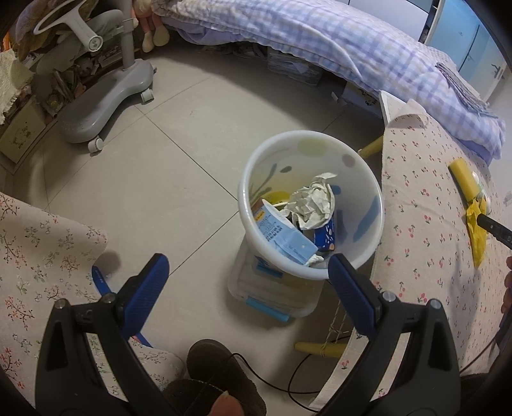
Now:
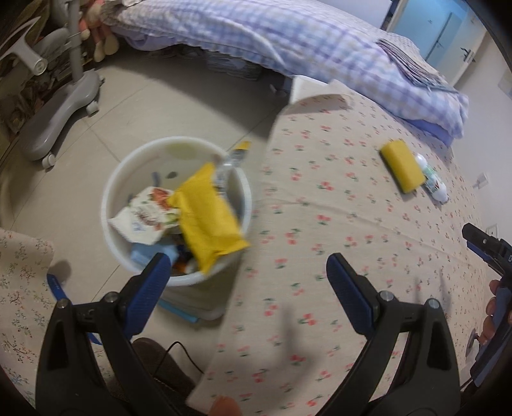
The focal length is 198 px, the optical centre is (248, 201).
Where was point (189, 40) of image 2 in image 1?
[258, 38]
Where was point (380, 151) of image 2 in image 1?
[449, 167]
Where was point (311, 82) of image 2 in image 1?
[393, 99]
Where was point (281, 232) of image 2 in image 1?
[405, 227]
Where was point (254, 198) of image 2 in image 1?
[382, 198]
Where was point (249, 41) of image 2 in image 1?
[328, 49]
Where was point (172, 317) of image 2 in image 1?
[242, 317]
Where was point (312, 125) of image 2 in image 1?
[407, 139]
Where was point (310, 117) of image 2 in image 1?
[403, 132]
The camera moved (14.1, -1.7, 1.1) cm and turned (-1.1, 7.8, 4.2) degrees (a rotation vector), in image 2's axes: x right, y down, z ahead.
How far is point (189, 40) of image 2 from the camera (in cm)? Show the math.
Match in image 1: (258, 38)
Lens distortion: too large to triangulate
Estimated depth: about 52.6 cm
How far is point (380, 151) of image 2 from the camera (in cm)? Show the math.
Match in image 1: (449, 167)
Lens distortion: too large to triangulate
Estimated depth: about 27.5 cm
